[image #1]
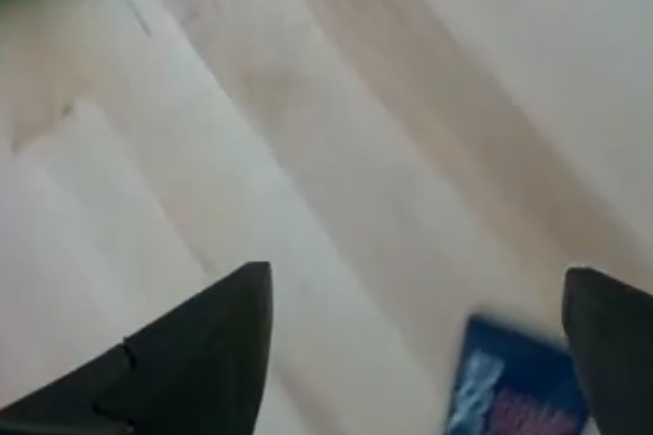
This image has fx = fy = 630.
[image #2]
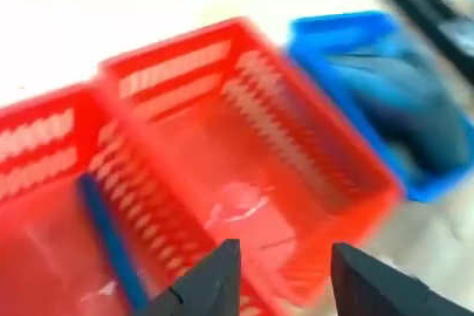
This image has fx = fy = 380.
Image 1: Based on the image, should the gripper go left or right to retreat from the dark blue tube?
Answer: left
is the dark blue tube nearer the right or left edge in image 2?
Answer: left
